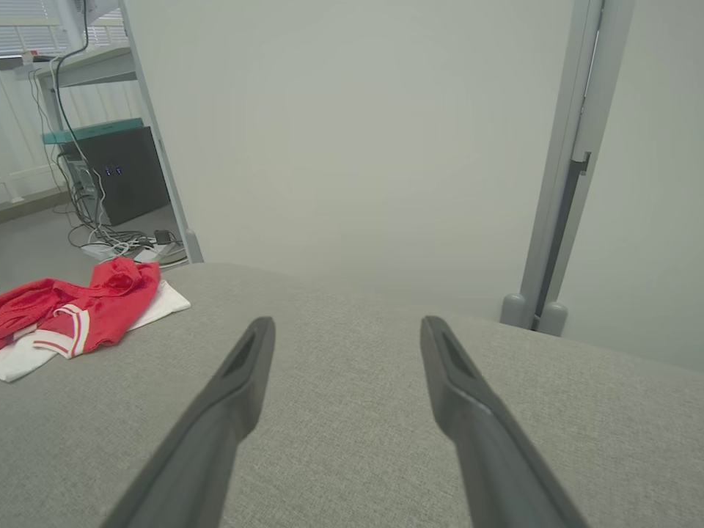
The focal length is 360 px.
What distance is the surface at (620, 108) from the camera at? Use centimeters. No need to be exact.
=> 52 centimetres
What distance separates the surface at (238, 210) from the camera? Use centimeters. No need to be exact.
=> 101 centimetres
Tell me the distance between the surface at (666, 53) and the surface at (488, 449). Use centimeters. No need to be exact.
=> 63 centimetres
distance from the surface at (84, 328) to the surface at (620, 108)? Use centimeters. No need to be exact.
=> 76 centimetres
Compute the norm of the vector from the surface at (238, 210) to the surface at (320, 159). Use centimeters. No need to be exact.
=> 33 centimetres
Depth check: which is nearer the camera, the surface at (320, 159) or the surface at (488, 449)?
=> the surface at (488, 449)
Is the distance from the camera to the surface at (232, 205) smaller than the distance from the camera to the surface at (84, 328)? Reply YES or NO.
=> NO
